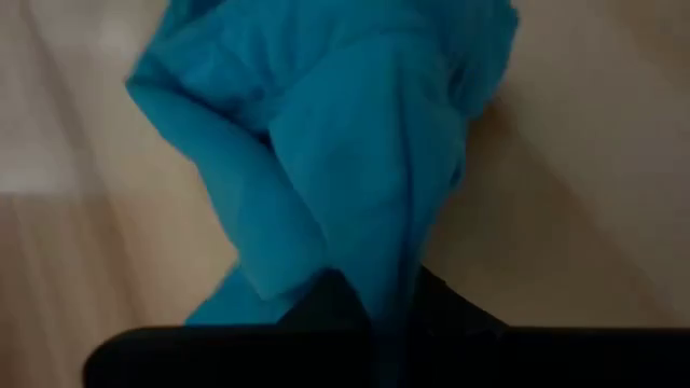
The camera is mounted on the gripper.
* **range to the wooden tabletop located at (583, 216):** 12.6 cm.
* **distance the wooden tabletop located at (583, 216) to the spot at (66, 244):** 36.8 cm.
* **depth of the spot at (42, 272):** 31.1 cm.
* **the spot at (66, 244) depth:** 29.4 cm.
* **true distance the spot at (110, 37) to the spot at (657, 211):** 35.5 cm.
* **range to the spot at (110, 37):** 27.2 cm.
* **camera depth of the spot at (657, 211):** 11.6 cm.
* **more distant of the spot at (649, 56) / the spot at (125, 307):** The spot at (125, 307).
